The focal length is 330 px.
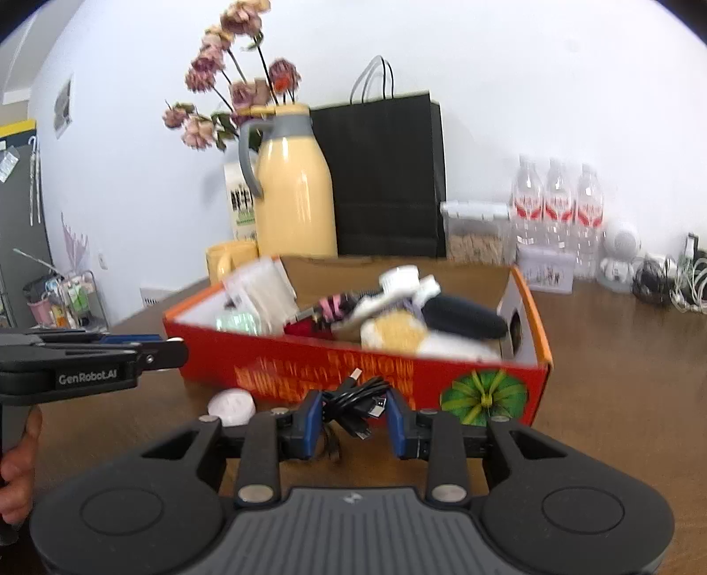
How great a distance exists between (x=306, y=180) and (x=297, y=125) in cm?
10.0

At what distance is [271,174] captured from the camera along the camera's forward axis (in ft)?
1.552

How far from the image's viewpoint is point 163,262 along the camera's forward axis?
1083mm

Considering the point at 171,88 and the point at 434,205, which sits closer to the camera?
the point at 434,205

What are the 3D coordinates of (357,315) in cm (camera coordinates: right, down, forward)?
(0.3, -0.3, 30.8)

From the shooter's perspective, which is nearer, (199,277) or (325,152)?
(325,152)

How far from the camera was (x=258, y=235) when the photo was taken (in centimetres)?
54.0

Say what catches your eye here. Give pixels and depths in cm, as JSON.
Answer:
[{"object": "red cardboard box", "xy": [309, 372], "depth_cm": 23.7}, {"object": "white round disc", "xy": [232, 405], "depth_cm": 24.8}]

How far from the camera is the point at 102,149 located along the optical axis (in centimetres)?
102.2

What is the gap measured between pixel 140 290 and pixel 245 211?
0.948 m

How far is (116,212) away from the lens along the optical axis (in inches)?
44.03

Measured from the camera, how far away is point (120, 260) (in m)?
1.226

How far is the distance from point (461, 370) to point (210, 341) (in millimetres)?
201

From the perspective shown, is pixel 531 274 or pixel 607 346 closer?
pixel 607 346

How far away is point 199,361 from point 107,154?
1.434 m

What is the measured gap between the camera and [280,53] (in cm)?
60.3

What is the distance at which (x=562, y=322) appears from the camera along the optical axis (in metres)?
0.381

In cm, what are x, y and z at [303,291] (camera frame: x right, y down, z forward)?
(-7.5, -4.1, 48.1)
